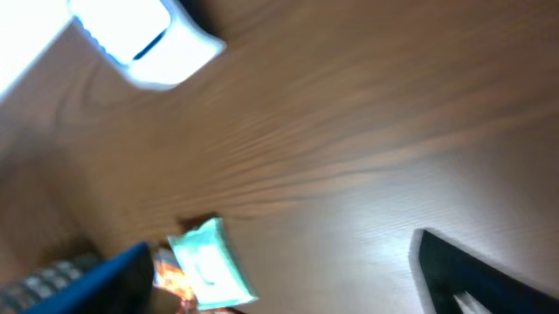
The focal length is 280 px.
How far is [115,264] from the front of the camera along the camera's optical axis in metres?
0.076

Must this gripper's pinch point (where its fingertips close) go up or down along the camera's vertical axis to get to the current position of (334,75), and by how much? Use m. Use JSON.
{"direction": "up", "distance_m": 0.116}

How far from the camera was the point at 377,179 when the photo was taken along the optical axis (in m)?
0.298

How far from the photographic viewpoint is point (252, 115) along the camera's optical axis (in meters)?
0.330

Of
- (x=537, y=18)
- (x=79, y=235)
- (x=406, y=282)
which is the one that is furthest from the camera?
(x=79, y=235)

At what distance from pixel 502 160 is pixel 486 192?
33 millimetres

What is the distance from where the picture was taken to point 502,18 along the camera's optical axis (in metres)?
0.228

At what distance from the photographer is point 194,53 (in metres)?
0.284

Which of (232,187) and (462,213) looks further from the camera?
(232,187)

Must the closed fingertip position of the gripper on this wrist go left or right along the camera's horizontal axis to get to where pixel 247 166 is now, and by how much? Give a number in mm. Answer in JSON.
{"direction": "left", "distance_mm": 36}

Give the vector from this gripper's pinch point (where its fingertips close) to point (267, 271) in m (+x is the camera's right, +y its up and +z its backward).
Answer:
(-0.012, -0.123, -0.289)

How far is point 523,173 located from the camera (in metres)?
0.250

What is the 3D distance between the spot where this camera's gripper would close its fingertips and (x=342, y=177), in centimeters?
22.8

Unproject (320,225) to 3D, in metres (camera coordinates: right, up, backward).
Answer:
(0.051, -0.083, -0.336)

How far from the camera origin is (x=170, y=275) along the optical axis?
41.3cm

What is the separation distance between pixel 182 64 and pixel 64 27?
240mm

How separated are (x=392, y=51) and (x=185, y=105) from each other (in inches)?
9.70

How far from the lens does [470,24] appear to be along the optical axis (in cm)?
23.6

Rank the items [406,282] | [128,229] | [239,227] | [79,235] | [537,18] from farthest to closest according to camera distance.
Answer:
[79,235], [128,229], [239,227], [406,282], [537,18]

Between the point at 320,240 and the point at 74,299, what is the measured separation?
30.4 cm

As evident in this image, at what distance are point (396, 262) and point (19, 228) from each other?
73.5 centimetres

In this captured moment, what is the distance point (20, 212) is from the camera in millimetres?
576

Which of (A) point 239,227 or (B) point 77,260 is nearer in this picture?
(A) point 239,227

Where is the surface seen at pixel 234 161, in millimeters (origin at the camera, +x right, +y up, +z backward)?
(-53, -8, -356)

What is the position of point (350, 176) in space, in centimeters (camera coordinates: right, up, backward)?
(8.0, -2.3, -30.7)

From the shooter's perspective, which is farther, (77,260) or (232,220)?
(77,260)

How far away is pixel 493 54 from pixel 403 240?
0.641ft
